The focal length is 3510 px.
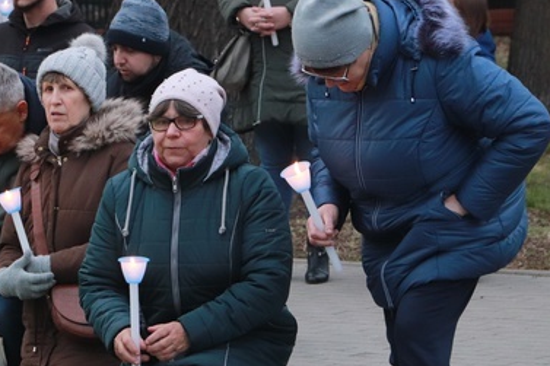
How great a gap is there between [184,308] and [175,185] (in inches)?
16.2

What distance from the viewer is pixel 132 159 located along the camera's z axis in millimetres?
11998

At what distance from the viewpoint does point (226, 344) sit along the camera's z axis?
38.4ft

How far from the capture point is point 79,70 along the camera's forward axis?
12.9m

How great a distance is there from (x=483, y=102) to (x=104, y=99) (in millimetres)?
2661

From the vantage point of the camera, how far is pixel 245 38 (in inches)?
730

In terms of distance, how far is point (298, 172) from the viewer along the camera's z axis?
11.0 m

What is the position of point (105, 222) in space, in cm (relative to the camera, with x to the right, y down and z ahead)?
(-57, 13, 1190)

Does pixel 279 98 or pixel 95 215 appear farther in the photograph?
pixel 279 98

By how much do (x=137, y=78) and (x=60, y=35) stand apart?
1848 mm

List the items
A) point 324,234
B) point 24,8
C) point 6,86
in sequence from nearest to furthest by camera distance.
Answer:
1. point 324,234
2. point 6,86
3. point 24,8

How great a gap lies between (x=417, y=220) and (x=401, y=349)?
413mm

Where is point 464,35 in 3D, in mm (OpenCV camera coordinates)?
(596, -464, 11073)

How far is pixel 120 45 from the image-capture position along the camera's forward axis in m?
14.1

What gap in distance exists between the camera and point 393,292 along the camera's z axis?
1131 centimetres

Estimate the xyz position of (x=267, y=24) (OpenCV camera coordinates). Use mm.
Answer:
(-37, -812, 17949)

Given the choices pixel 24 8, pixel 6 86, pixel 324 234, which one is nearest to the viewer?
pixel 324 234

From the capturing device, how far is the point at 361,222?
37.8 feet

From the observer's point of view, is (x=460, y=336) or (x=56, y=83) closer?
(x=56, y=83)

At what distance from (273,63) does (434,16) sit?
738cm

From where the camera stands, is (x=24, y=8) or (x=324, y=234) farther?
(x=24, y=8)

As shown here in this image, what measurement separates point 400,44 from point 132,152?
2.12m

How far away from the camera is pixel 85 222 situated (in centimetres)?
1297
